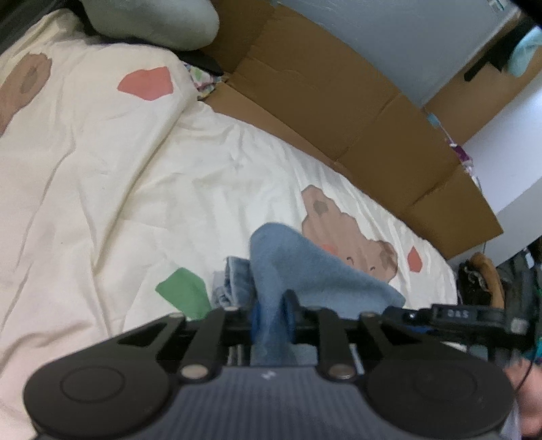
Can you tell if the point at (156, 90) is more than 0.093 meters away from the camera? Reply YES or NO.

YES

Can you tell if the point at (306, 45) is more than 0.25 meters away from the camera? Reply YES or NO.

YES

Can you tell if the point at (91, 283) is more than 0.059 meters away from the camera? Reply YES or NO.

YES

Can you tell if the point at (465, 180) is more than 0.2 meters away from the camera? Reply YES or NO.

YES

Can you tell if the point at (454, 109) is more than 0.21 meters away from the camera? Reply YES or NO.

YES

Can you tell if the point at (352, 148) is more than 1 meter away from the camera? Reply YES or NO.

NO

